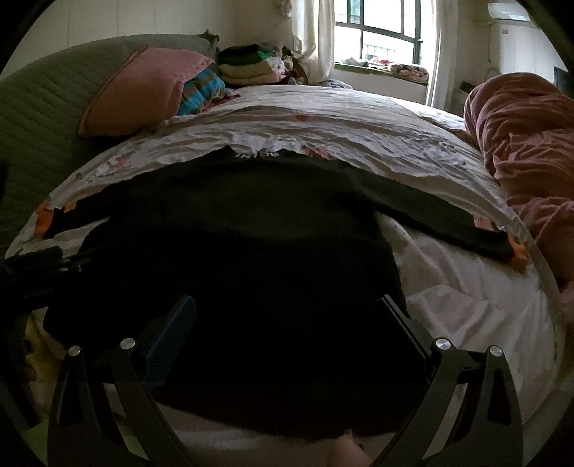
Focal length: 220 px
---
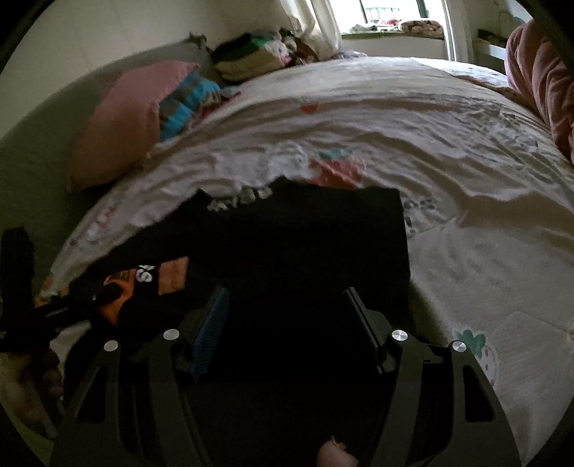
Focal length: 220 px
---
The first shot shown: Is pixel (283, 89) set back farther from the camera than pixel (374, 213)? Yes
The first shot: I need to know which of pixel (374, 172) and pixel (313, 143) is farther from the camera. Pixel (313, 143)
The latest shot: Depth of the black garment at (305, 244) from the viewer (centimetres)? About 19.8 centimetres
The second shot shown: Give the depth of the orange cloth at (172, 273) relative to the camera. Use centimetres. About 22.7 centimetres
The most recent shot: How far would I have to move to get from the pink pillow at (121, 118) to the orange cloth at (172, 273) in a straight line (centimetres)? About 63.4 centimetres
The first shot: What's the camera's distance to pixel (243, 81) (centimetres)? About 151.0 centimetres
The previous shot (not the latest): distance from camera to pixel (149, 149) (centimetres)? About 53.7 centimetres
